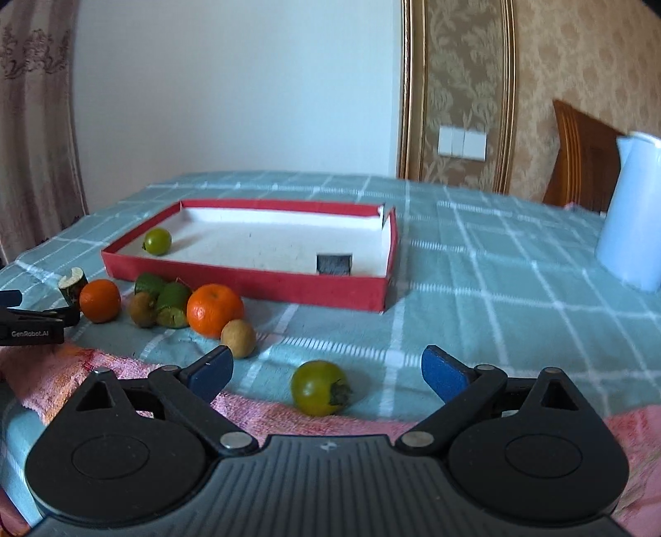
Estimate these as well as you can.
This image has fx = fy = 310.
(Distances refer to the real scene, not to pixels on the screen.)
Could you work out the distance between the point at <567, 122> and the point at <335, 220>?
about 105.4 centimetres
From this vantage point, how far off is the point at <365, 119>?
about 90.1 centimetres
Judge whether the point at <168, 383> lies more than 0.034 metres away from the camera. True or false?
true
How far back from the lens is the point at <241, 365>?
about 20.3 centimetres
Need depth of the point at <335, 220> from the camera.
about 41.6 centimetres
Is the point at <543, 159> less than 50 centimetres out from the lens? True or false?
false
